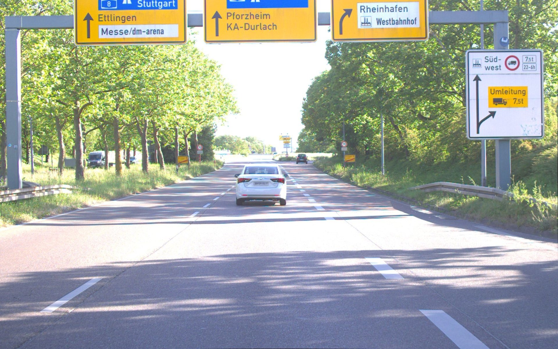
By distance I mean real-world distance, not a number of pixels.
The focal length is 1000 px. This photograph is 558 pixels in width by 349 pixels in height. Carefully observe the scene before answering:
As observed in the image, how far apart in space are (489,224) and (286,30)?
9.14 m

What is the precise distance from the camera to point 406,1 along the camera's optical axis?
1206 inches

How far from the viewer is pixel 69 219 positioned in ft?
85.5

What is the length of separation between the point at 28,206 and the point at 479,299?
18.3 metres

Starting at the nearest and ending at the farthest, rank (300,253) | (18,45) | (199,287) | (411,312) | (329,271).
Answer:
1. (411,312)
2. (199,287)
3. (329,271)
4. (300,253)
5. (18,45)

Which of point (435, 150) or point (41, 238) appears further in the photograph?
point (435, 150)

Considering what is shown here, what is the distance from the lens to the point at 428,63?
158 ft

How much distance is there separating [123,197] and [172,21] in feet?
37.7

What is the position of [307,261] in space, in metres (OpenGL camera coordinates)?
(0.49, -1.43, -15.85)

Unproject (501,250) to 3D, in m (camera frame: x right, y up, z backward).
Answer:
(4.11, -1.44, -18.23)

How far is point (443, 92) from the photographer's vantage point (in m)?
49.2

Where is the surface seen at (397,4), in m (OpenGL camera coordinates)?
(3.70, 5.08, -30.59)

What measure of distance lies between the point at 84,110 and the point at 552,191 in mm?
31208

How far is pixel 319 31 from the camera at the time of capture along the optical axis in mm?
30567

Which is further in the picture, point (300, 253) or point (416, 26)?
point (416, 26)

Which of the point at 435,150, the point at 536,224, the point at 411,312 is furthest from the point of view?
the point at 435,150

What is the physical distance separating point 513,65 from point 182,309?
22286 millimetres

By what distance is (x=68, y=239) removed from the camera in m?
19.7

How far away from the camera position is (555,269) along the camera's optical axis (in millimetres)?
14875

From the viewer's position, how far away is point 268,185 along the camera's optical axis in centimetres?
3381

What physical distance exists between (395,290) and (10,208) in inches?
608

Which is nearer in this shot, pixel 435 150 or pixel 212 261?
pixel 212 261

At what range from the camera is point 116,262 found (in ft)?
50.1
